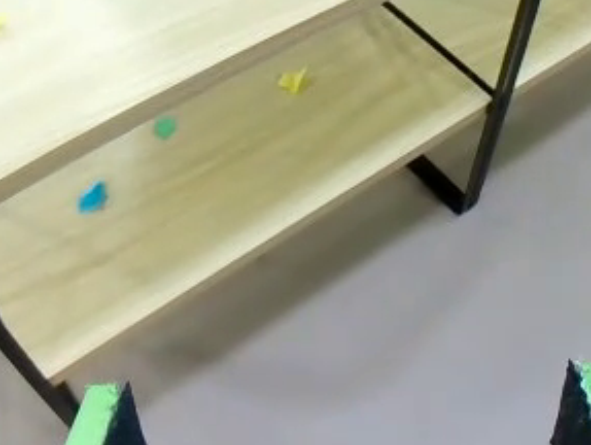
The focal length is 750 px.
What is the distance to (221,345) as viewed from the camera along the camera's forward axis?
2.094 ft

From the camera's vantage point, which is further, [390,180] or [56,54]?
[390,180]

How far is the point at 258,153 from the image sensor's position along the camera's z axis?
545 millimetres

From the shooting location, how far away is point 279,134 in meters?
0.555

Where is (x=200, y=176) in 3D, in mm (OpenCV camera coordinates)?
(-68, -33, 535)

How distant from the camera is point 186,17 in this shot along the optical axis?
363mm

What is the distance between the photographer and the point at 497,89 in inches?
21.98

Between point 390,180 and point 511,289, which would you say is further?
point 390,180

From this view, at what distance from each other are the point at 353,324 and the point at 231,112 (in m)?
0.215

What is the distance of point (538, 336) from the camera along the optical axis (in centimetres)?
63.8

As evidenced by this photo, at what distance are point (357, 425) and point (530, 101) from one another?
0.412m

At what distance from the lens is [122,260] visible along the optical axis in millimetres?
496

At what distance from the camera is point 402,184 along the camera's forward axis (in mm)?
729

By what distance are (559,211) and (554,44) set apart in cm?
17.8

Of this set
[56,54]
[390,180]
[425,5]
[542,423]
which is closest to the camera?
[56,54]

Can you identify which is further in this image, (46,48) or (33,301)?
(33,301)

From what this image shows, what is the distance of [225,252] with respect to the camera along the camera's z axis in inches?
19.63

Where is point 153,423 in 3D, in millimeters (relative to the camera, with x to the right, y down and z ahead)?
(-119, 166, 598)

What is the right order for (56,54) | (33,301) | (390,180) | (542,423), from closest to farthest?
(56,54) < (33,301) < (542,423) < (390,180)

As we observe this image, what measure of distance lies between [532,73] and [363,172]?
0.595 ft

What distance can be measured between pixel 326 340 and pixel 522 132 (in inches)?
12.46

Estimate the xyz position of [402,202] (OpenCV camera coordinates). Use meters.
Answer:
(0.103, -0.019, 0.716)

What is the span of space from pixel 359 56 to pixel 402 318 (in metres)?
0.230
